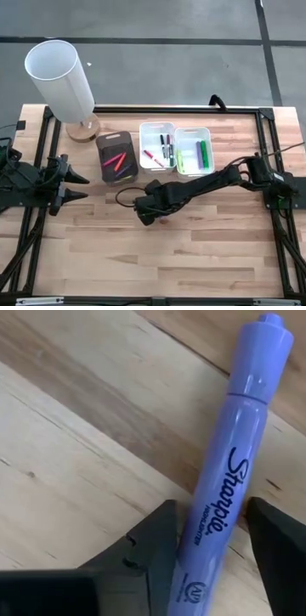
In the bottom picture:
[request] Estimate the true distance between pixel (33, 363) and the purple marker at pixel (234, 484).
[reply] 6.2 centimeters.
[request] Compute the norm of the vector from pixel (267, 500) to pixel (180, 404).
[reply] 3.7 centimeters.
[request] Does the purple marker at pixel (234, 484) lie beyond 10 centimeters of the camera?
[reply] No.
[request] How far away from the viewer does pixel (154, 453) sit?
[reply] 7.8 centimeters.
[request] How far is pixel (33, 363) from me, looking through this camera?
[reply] 7.6 centimeters.
